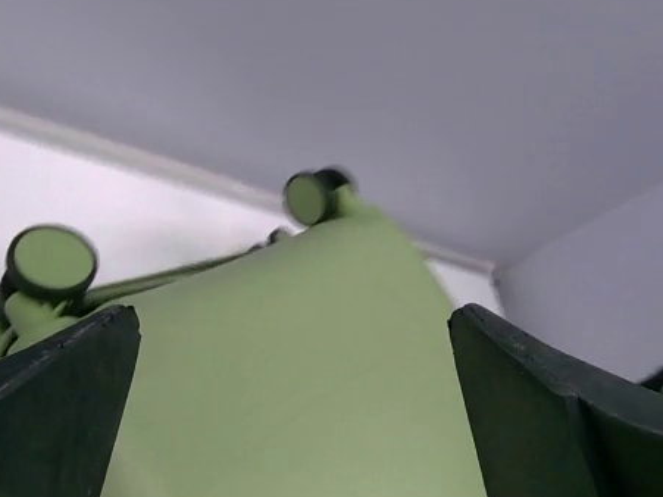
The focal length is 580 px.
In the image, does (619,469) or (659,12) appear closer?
(619,469)

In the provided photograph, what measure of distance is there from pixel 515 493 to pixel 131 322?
9.5 centimetres

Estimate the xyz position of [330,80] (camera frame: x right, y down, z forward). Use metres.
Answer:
(-0.002, -0.182, 0.620)

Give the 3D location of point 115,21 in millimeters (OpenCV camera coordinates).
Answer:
(-199, -209, 519)

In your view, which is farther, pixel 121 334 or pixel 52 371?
pixel 121 334

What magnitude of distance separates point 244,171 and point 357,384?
42.9 centimetres

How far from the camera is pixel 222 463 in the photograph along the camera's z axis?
11.22 inches

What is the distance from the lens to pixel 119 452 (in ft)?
0.840

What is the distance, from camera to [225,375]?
0.313 metres

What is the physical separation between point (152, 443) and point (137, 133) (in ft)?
1.511

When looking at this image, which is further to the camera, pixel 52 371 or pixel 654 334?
pixel 654 334

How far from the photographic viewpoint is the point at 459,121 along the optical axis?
0.703 m

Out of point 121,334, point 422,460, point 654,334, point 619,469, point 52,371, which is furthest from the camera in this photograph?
point 654,334

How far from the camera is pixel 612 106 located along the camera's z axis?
713mm

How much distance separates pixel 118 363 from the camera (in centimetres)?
13.3

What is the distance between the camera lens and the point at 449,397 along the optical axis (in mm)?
426

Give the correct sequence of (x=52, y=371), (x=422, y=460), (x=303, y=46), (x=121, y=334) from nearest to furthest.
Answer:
(x=52, y=371)
(x=121, y=334)
(x=422, y=460)
(x=303, y=46)

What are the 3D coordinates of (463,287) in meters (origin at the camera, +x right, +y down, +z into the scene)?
(0.210, 0.061, 0.925)

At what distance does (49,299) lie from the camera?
12.59 inches

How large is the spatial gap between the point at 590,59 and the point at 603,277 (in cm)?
40.7

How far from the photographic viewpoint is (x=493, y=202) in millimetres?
873

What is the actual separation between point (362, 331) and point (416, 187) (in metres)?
0.448

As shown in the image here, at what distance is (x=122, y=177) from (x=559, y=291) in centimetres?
72.5
